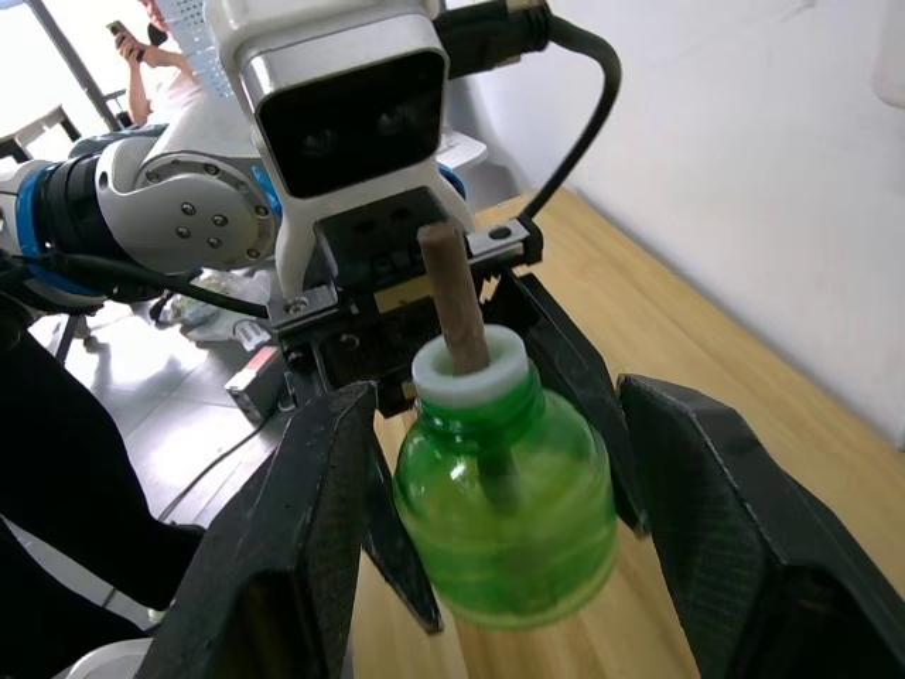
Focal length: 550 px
Give me the longest visible dimension of the brown wick stick at <441, 241>. Answer in cm.
2.6cm
dist the small green liquid bottle at <504, 491> to the brown wick stick at <441, 241>? Answer in cm.
4.5cm
Estimate the distance between the camera and the small green liquid bottle at <504, 491>. Answer in cm.
9.7cm
